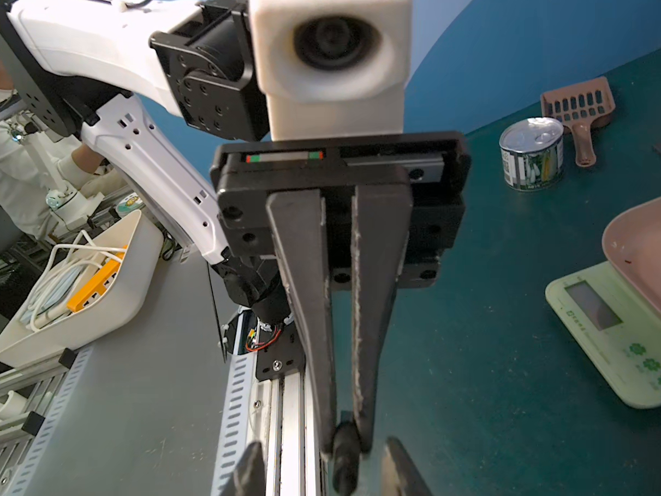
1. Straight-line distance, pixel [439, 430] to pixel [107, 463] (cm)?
My estimate is 46.1 centimeters.
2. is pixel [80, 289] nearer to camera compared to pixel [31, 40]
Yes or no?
No.
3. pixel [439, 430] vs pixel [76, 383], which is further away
pixel [76, 383]
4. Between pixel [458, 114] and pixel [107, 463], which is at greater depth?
Pixel [458, 114], by depth.
